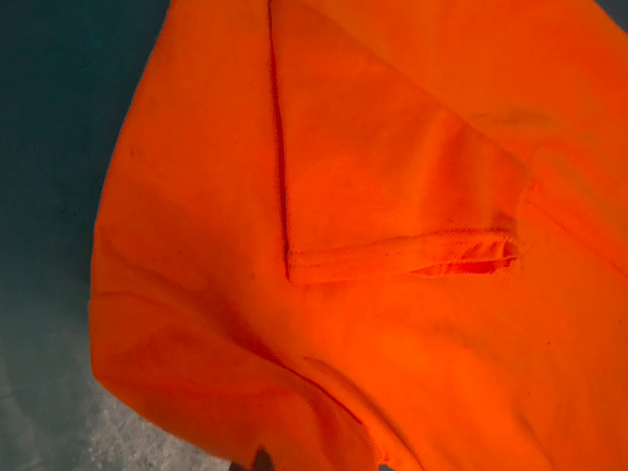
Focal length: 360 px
Operator: Determine whether point <536, 231> is positioned at a distance of less than 400 mm from the camera. True or false?
Robot: true
Operator: Point <394, 272>: how much farther than point <194, 250>? (in mm) Use a full sentence.
Robot: In this image, point <394, 272> is behind point <194, 250> by roughly 45 mm.
Operator: distance point <490, 167> and point <122, 145>
(in mm) Use a full sentence.
Robot: The Euclidean distance from point <490, 167> to point <122, 145> measures 203 mm.
Operator: How far from the camera would you say point <561, 120> is? (in mm) Use a full sentence.
Robot: Point <561, 120> has a depth from the camera of 270 mm.
Operator: Need depth of point <304, 376> from the camera. (in mm) Use a full sentence.
Robot: In this image, the depth of point <304, 376> is roughly 182 mm.
Operator: distance from camera to point <490, 167>? (in mm) Use a full sentence.
Robot: Point <490, 167> has a depth from the camera of 230 mm.
Operator: In this picture, how far from the camera is point <122, 145>? (in mm) Use a full sentence.
Robot: Point <122, 145> lies at roughly 149 mm from the camera.
